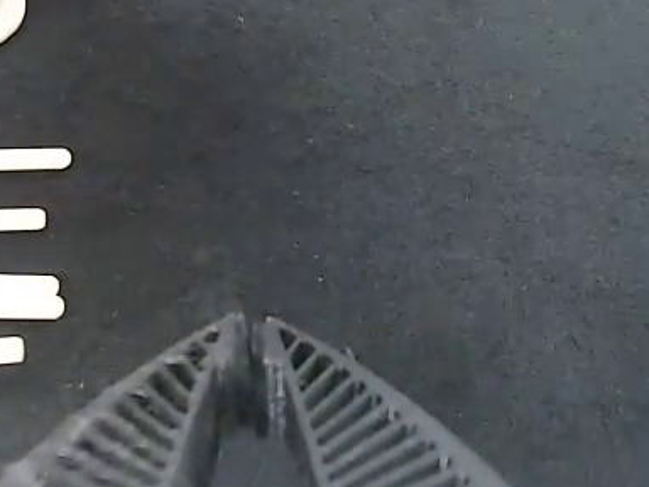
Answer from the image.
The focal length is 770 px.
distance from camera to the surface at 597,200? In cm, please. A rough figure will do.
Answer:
23
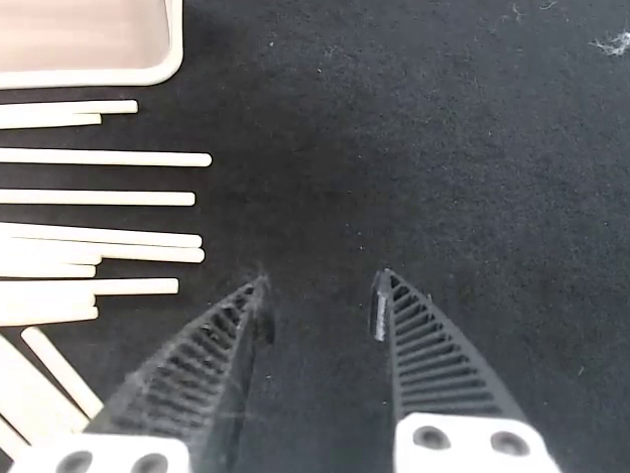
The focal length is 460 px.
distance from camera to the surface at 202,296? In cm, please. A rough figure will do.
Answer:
18
